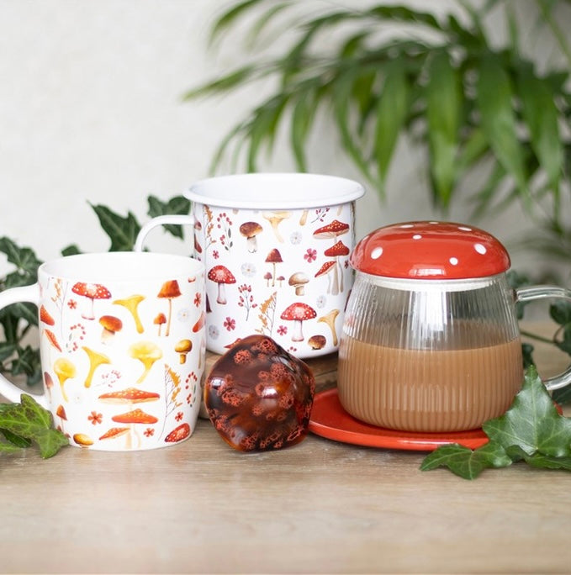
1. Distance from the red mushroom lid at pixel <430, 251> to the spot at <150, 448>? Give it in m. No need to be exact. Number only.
0.19
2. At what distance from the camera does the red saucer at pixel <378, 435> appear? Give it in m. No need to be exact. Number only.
0.75
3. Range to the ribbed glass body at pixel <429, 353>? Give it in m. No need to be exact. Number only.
0.74
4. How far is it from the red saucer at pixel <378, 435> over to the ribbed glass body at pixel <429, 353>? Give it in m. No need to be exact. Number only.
0.05
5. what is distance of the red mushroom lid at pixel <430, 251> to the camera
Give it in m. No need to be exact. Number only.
0.74
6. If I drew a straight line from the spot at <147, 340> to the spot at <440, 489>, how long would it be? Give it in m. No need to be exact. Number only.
0.17
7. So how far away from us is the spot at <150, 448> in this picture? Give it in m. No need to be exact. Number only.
0.76
